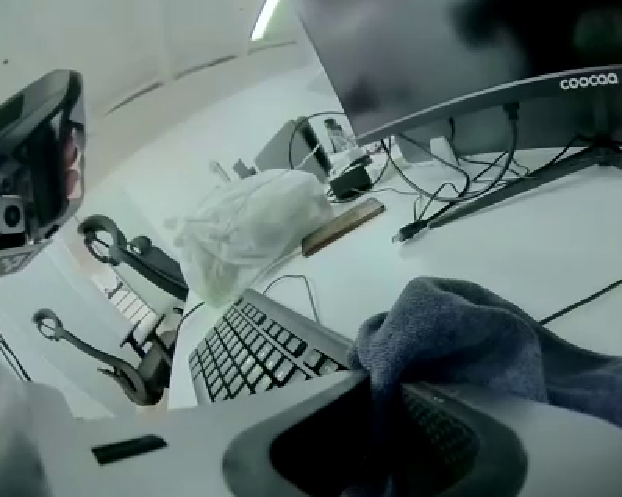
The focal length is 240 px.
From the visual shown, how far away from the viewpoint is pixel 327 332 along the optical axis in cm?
18.0

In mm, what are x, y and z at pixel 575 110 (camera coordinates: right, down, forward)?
(280, -165, 131)

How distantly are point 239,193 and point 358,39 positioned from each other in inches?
12.25

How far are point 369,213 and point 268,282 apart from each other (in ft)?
0.65

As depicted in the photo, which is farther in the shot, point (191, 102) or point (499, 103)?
point (191, 102)

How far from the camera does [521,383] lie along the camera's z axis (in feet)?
0.23

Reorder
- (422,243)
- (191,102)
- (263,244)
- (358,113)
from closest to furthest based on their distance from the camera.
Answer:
(422,243), (358,113), (263,244), (191,102)

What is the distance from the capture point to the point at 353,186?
497 mm

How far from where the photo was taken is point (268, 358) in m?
0.19

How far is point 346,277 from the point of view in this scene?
267 millimetres

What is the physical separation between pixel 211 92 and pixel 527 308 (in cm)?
498.8

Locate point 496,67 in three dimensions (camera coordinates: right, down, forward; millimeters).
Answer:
(138, -152, 123)

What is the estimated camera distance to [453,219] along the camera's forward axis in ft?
0.74

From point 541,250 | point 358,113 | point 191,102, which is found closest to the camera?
point 541,250

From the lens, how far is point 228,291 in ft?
1.41

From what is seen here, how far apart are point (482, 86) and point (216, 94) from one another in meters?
4.84

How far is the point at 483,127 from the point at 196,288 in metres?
0.55

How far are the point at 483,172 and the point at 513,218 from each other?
0.445ft

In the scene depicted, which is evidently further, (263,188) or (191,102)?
(191,102)

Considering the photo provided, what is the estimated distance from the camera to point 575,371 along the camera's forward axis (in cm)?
6.5

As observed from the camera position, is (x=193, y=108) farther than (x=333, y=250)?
Yes

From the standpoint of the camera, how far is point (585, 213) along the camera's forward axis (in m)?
0.11

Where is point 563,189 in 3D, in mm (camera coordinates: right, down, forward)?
(244, -63, 143)
